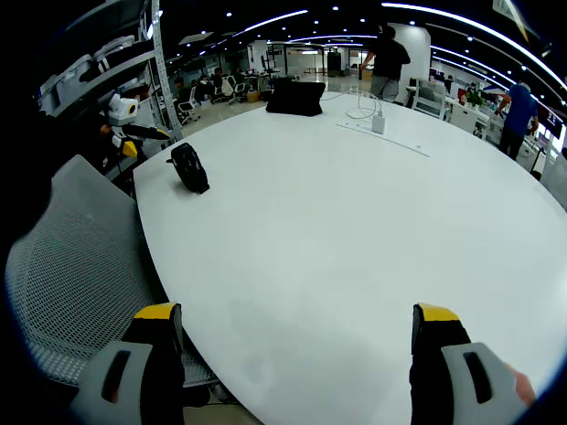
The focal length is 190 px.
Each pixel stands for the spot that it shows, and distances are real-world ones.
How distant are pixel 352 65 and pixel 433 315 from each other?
6.87 meters

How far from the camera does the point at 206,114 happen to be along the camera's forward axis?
3793 millimetres

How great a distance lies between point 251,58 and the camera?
4.43m

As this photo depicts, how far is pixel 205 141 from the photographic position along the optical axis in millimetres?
566

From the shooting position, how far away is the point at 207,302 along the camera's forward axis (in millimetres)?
193

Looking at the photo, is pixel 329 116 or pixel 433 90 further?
pixel 433 90

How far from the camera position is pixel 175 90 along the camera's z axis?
3.39 meters

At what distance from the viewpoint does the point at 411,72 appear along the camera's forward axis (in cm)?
318.1

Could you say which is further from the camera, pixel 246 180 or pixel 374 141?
pixel 374 141

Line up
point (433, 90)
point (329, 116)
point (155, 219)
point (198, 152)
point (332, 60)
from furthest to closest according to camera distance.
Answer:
1. point (332, 60)
2. point (433, 90)
3. point (329, 116)
4. point (198, 152)
5. point (155, 219)

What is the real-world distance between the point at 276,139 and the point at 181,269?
39.1 centimetres

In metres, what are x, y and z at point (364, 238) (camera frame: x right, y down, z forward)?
(0.104, 0.033, 0.234)

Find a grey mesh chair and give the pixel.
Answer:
[73,276]

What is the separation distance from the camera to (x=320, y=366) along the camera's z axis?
0.13 metres

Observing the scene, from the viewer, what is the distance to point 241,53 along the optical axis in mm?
4309

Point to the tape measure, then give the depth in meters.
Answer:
(188,166), 0.323 meters

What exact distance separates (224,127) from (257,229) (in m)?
0.54

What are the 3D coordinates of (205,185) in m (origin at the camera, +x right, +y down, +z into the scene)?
(-0.150, -0.051, 0.349)

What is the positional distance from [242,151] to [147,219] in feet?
0.91
